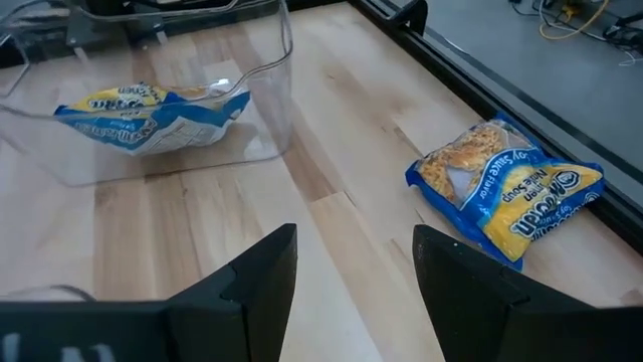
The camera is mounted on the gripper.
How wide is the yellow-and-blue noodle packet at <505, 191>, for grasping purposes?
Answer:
11.0 cm.
